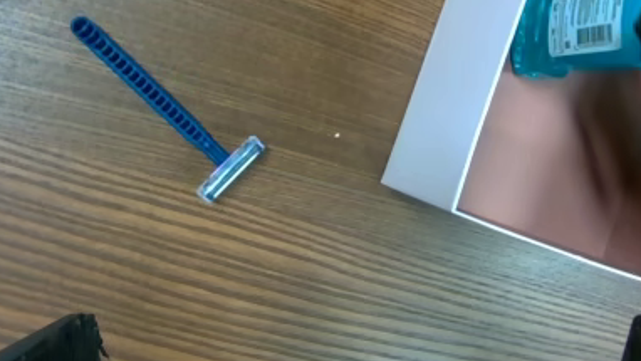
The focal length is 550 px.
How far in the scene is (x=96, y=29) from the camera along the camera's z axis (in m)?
0.282

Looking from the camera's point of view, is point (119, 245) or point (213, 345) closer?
point (119, 245)

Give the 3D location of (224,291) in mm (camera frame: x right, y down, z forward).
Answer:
(-55, 63, 324)

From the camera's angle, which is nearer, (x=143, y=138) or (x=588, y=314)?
(x=143, y=138)

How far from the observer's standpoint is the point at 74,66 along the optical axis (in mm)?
288

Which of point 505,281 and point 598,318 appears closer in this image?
point 505,281

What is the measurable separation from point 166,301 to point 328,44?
0.566 feet

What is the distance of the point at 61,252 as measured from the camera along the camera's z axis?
0.299 meters

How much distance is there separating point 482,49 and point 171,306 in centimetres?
22.0

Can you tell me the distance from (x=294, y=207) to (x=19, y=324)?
0.155 m

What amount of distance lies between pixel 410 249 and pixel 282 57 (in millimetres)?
144

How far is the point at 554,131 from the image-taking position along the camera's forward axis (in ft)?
1.194

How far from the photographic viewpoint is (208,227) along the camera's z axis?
316 millimetres

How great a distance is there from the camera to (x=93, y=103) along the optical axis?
0.292 meters

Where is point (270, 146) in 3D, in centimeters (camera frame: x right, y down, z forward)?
(-2.8, -2.0, 31.8)

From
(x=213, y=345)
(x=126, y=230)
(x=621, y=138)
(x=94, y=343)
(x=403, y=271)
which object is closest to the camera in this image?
(x=94, y=343)

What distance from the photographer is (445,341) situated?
0.365 metres

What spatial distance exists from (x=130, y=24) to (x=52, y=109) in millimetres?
59

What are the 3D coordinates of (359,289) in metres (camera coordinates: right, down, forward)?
(0.025, 0.068, 0.344)

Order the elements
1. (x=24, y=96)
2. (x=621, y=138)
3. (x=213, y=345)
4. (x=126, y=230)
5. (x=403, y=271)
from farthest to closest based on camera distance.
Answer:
(x=621, y=138)
(x=403, y=271)
(x=213, y=345)
(x=126, y=230)
(x=24, y=96)

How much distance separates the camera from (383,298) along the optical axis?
0.349m

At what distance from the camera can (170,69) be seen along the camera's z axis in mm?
299

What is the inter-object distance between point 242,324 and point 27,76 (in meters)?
0.177
